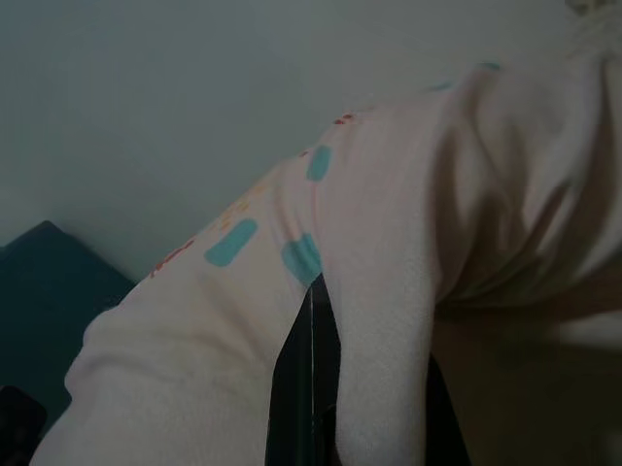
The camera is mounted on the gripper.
the spot at pixel column 264, row 321 behind the pillow located at column 390, row 244 (depth) = 5 centimetres
depth of the spot at pixel column 193, row 325 = 13 centimetres
depth of the spot at pixel column 194, row 341 = 13 centimetres
point-to-point distance the spot at pixel column 244, row 253–the pillow located at column 390, row 244 = 7 centimetres
the spot at pixel column 201, row 169 distance from the spot at pixel column 137, row 378 = 88 centimetres
the spot at pixel column 244, row 253 depth (from camera) = 14 centimetres
